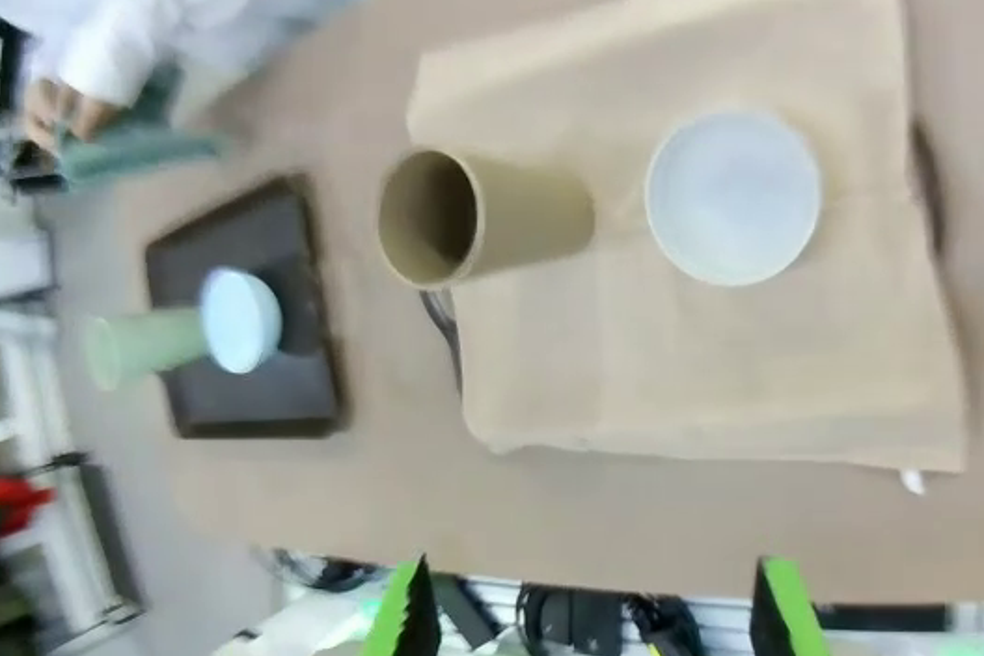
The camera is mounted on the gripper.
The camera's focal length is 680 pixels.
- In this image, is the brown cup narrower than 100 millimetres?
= yes
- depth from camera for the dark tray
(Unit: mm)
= 703
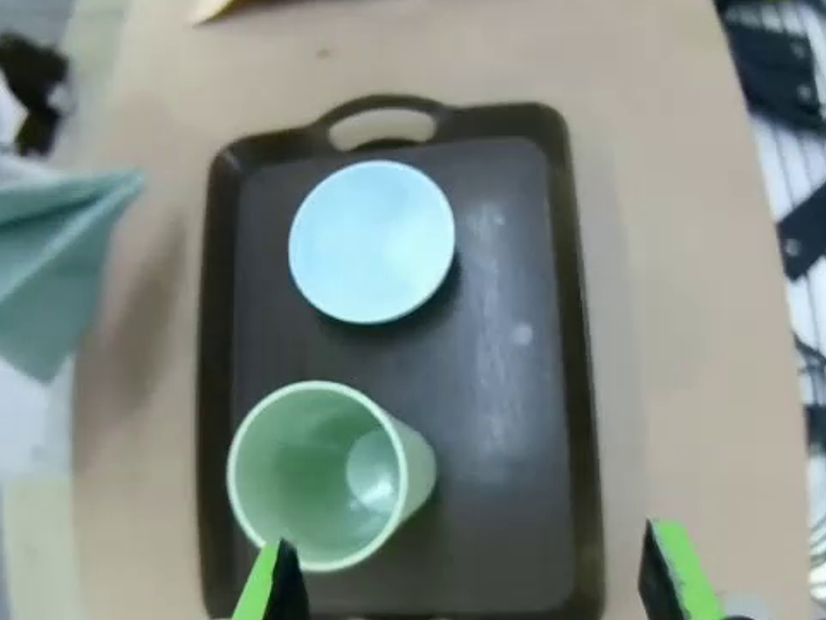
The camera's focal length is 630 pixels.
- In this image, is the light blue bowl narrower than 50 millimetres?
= no
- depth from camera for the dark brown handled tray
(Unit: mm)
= 436
